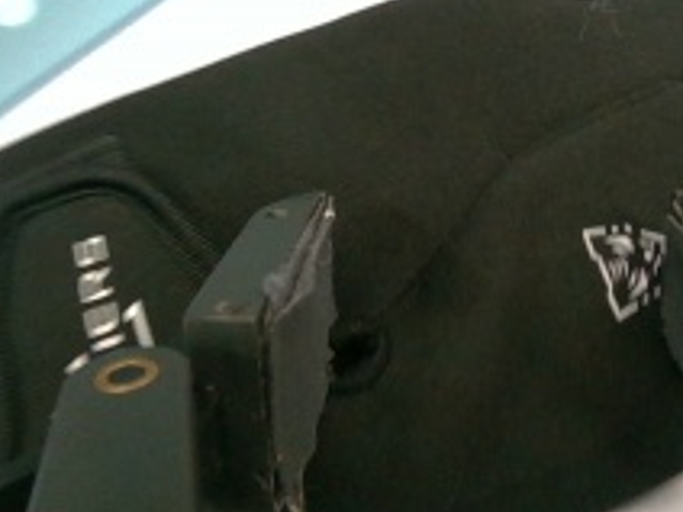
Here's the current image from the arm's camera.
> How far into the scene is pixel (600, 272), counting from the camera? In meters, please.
approximately 0.095 m
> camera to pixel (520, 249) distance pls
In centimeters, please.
approximately 9.7 cm
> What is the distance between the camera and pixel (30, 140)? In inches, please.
approximately 4.5 in
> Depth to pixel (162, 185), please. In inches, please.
approximately 4.4 in
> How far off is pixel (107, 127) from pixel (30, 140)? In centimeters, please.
approximately 1.1 cm
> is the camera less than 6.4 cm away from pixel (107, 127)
no
